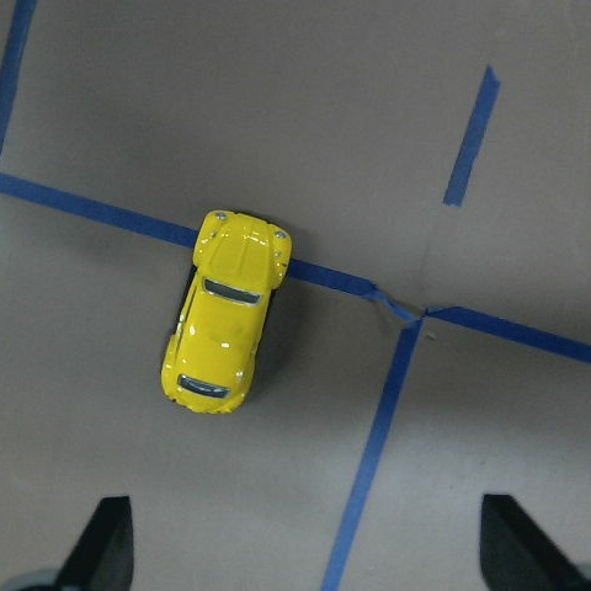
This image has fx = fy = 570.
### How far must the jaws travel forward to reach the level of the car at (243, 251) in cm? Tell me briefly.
Roughly 12.8 cm ahead of the tips.

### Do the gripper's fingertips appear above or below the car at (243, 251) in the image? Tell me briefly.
The gripper's fingertips appear below the car at (243, 251) in the image.

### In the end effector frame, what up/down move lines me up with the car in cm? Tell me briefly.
Offset is 6.7 cm up.

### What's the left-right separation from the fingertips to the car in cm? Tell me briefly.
Just about 2.3 cm left.

